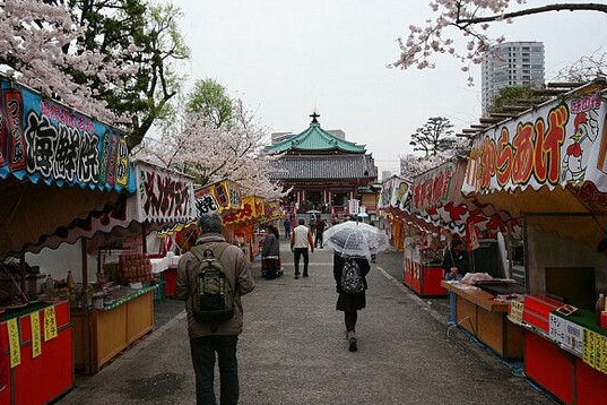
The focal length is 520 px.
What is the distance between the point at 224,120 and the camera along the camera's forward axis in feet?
115

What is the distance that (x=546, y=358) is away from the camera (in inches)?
225

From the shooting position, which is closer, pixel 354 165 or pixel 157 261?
pixel 157 261

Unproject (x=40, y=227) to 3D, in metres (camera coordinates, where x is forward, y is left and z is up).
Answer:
(6.97, 3.53, -0.34)

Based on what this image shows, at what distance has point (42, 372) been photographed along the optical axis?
536 centimetres

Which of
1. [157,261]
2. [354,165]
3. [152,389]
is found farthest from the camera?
[354,165]

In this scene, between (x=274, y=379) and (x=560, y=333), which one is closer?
(x=560, y=333)

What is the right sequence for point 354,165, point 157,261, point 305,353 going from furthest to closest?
1. point 354,165
2. point 157,261
3. point 305,353

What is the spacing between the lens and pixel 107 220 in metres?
7.16

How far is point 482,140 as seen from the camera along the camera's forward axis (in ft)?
21.4

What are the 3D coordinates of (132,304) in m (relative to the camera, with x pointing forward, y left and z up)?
(8.29, 2.71, -1.62)

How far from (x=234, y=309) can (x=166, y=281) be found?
31.3ft

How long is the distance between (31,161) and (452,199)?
622 centimetres

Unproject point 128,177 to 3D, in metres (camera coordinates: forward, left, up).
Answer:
(6.54, 2.20, 0.32)

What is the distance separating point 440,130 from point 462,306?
135 ft

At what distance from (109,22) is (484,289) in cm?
1662

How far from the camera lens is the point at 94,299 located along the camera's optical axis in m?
6.87

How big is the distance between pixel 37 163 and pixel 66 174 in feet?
1.85

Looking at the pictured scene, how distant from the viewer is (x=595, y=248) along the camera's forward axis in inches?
263

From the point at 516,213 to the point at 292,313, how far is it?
5.00 meters

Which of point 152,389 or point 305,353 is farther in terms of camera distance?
point 305,353

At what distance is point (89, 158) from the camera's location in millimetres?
5216

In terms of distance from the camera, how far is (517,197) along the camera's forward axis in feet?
24.6
